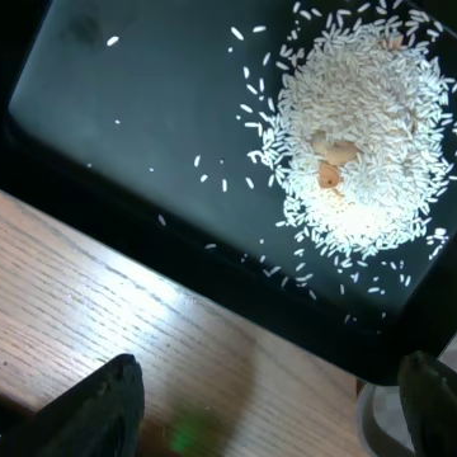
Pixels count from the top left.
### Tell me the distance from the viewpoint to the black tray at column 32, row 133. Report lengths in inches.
Looks like 9 in.

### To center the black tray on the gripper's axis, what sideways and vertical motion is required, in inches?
Go 5 in to the left and 1 in up.

